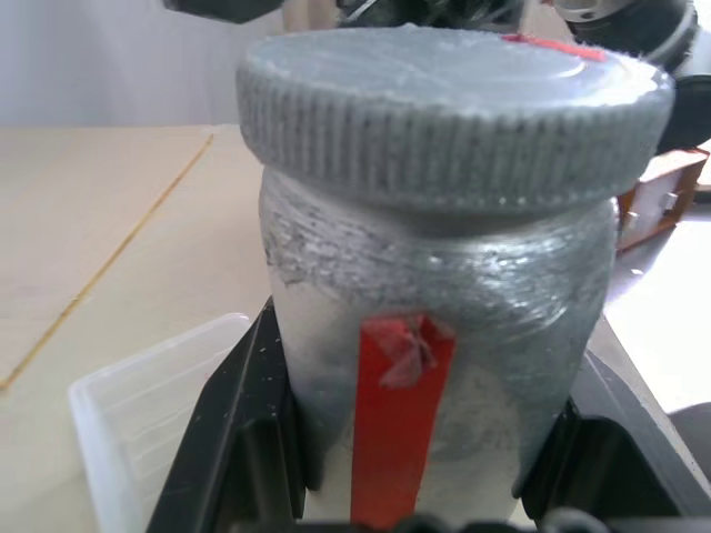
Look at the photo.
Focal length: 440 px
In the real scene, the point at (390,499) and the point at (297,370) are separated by 0.9 inches, point to point.
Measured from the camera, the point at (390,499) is 2.5 inches away.
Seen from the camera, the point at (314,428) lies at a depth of 2.5 inches.
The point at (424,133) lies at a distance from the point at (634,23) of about 11.5 inches.
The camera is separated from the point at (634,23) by 10.0 inches.
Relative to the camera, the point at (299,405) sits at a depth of 2.5 inches.
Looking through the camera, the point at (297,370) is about 2.4 inches away.
